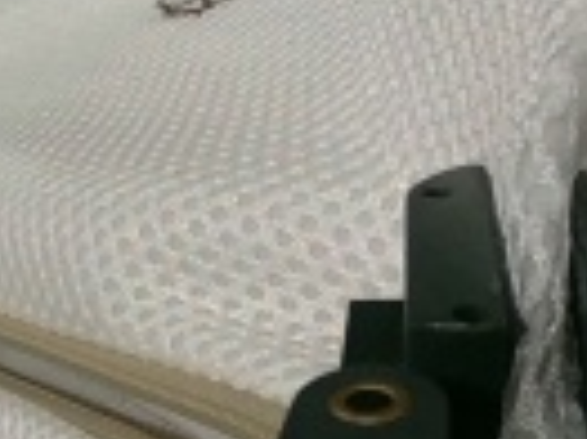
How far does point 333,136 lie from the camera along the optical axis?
15.5 cm

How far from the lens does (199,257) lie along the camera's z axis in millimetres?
149

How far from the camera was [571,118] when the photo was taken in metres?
0.120

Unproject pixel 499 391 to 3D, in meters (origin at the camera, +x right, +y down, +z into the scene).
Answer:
(0.017, 0.014, 0.079)

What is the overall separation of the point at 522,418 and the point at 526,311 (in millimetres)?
11

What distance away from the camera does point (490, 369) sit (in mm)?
79

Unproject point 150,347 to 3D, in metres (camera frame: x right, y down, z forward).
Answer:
(-0.020, 0.019, 0.149)

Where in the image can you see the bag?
[226,190]

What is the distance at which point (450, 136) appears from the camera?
130 mm

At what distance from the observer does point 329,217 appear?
135 millimetres

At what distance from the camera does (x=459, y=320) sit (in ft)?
0.265

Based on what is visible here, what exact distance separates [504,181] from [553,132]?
0.040 ft

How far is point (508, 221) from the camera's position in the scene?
3.93 inches
